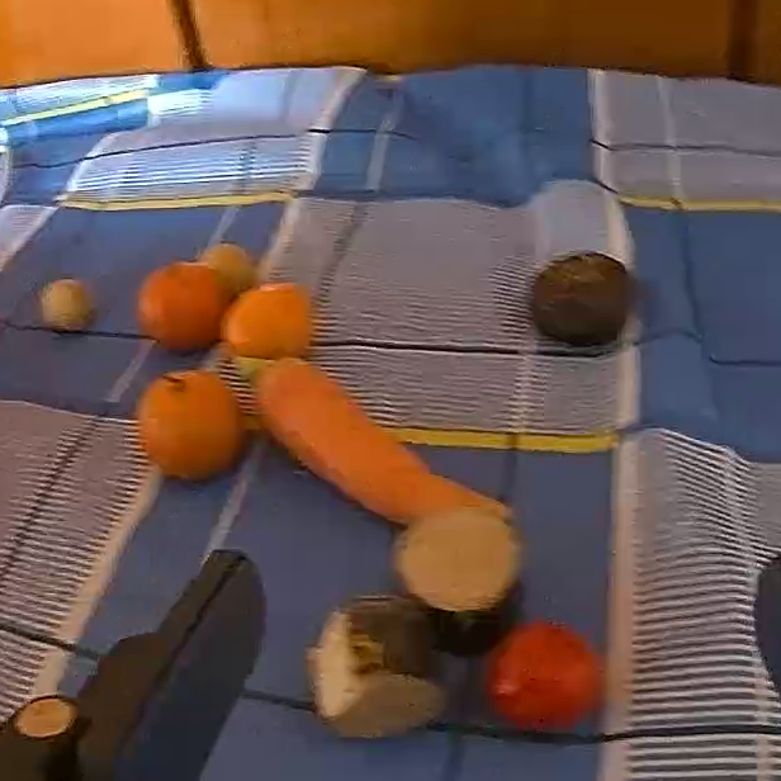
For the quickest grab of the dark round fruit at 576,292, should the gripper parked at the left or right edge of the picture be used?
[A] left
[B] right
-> [B] right
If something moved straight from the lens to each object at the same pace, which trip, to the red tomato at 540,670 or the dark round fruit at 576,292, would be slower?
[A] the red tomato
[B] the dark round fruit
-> [B] the dark round fruit
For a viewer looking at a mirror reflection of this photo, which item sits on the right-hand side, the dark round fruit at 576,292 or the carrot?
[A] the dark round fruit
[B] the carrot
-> [B] the carrot
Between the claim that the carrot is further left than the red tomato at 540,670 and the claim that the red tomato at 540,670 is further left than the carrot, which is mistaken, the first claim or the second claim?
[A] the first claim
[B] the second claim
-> [B] the second claim
